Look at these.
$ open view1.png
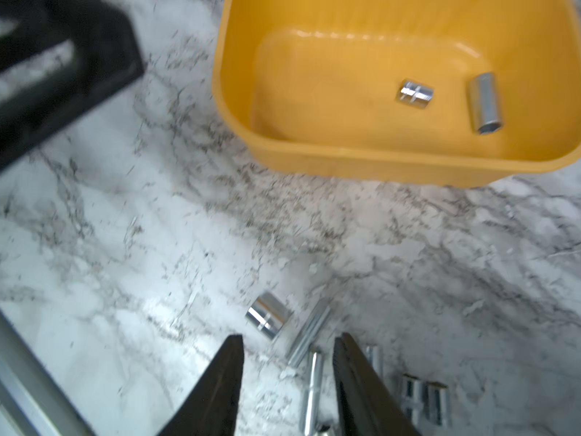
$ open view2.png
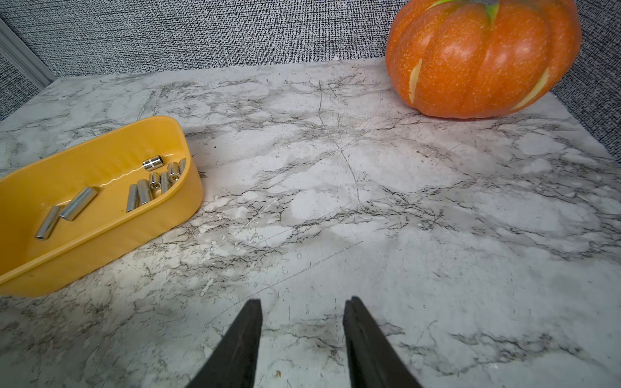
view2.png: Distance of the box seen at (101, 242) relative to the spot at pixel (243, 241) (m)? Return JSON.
{"value_m": 0.145}
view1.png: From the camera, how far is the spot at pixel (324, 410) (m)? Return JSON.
{"value_m": 0.173}
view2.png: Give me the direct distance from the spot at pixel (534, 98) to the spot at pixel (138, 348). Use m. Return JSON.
{"value_m": 0.530}
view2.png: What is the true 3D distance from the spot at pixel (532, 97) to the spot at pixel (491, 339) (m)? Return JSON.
{"value_m": 0.274}
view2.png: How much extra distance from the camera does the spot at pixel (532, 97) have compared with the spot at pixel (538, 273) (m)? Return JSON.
{"value_m": 0.054}
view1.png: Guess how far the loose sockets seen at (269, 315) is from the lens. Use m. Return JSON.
{"value_m": 0.186}
